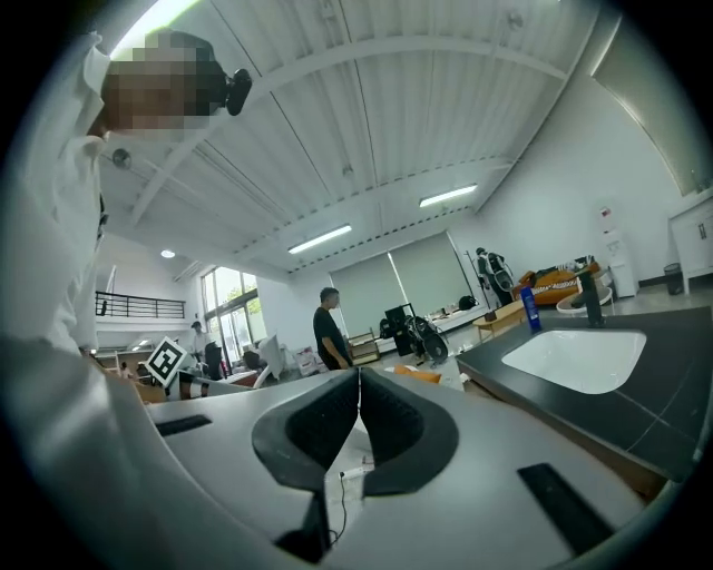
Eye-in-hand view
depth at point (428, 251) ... 4.3 meters
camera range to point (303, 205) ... 2.3 meters
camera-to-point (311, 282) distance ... 4.6 meters
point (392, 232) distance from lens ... 4.3 meters
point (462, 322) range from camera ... 3.7 meters
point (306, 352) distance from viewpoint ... 3.8 meters
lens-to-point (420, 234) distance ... 4.2 meters
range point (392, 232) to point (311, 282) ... 2.6 meters
